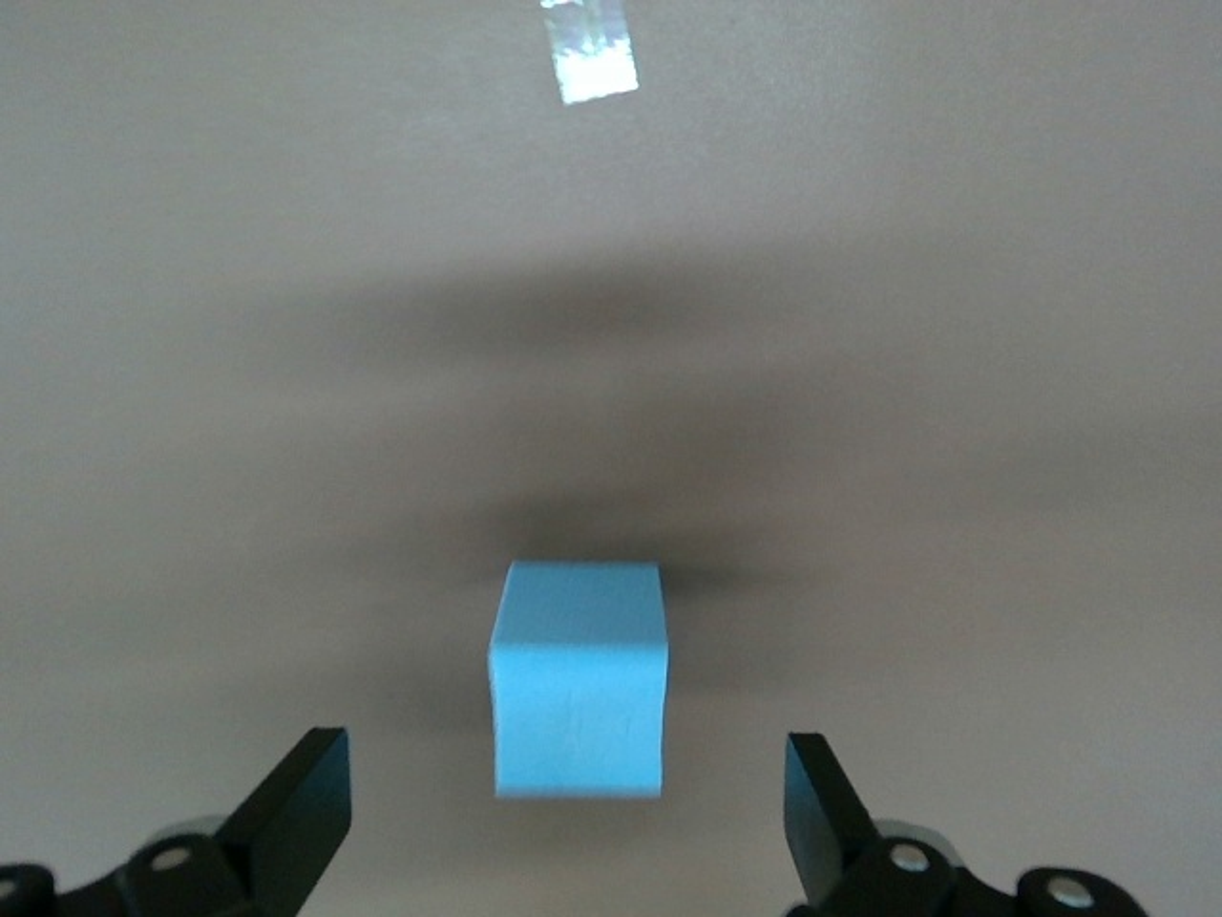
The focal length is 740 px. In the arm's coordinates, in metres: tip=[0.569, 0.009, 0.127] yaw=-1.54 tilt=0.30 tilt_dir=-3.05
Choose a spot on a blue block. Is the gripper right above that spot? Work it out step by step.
Blue block: at (579, 679)
Where the gripper would land: (582, 494)
Offset right in the image: about -0.001 m
Offset up in the image: about -0.041 m
Image right, in the arm's axes = (cos(yaw), sin(yaw)) = (cos(-1.54), sin(-1.54)) = (0.031, -1.000)
Image up, in the arm's axes = (-sin(yaw), cos(yaw)) = (1.000, 0.031)
Move = offset right * image right + offset up * image up = -0.001 * (0.031, -1.000) + (-0.041) * (1.000, 0.031) = (-0.041, 0.000) m
Goal = tip + move = (0.569, 0.009) + (-0.041, 0.000) = (0.528, 0.009) m
Distance to move = sqrt((-0.041)^2 + 0.000^2) = 0.041 m
Lined up (within 0.02 m)? 0.041 >= 0.02, so no
